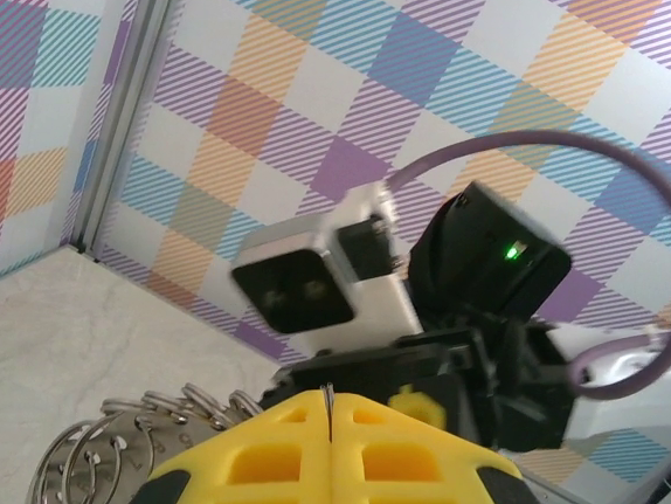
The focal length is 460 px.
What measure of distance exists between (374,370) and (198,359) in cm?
51.1

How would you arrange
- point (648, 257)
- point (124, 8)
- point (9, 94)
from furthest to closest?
point (648, 257) → point (124, 8) → point (9, 94)

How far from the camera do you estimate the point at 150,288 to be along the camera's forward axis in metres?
0.79

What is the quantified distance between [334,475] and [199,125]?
0.68 m

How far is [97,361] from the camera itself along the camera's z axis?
55.6 centimetres

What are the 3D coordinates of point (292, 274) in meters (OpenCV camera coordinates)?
(-0.016, 0.009, 0.177)

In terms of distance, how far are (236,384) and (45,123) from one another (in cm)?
41.4

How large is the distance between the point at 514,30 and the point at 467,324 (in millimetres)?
469

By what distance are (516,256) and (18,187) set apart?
1.945 ft

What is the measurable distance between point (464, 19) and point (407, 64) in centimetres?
8.6

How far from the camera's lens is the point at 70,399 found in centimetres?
50.0

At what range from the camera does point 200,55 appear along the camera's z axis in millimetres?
636

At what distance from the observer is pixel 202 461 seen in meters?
0.07

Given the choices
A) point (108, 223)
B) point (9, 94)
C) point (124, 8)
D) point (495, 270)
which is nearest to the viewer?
point (495, 270)

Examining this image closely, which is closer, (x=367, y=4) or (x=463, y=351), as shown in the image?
(x=463, y=351)

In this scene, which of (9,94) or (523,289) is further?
(9,94)

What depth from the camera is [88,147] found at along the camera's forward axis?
0.66 metres

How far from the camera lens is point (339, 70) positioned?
615mm

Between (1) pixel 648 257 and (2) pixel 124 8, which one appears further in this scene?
(1) pixel 648 257

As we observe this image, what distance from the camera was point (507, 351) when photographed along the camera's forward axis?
0.25 meters

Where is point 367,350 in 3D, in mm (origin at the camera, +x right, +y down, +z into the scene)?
(14, 43, 204)

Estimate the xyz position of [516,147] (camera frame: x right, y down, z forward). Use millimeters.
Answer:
(242, -139, 614)

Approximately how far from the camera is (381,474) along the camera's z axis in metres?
0.07
